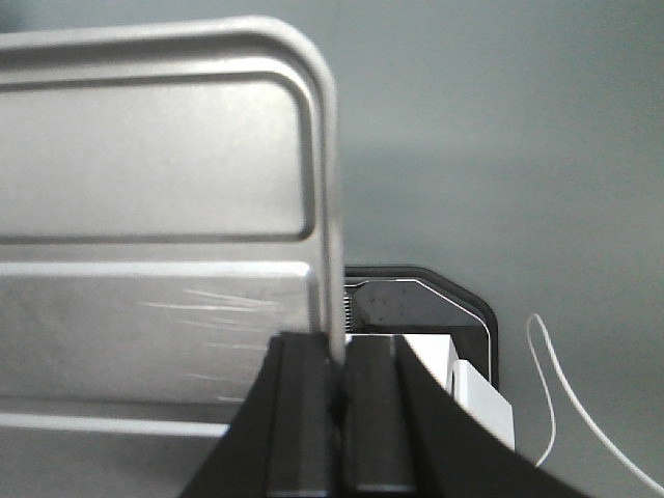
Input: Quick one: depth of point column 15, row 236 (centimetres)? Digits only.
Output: 13.2
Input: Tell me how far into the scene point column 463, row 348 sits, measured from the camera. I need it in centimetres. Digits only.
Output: 85.6
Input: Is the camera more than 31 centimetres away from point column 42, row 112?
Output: No.
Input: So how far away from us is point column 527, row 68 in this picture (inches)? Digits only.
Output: 35.3
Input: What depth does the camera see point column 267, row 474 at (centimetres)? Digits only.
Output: 7.5
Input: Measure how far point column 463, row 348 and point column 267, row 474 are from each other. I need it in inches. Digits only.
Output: 32.6
